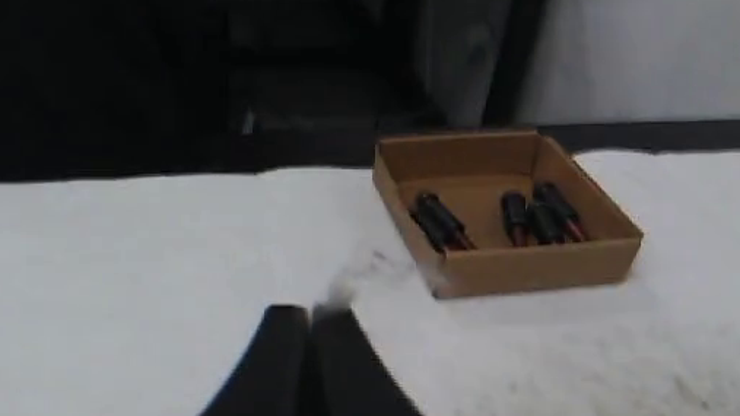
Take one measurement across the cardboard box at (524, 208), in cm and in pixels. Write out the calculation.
True span ≈ 16.5 cm
Edges: (394, 219), (614, 202)
Span in pixels = √((614 − 394)² + (219 − 202)²) = 221 px
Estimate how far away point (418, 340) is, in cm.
45.0
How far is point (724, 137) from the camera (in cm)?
69.1
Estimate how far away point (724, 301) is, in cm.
50.3
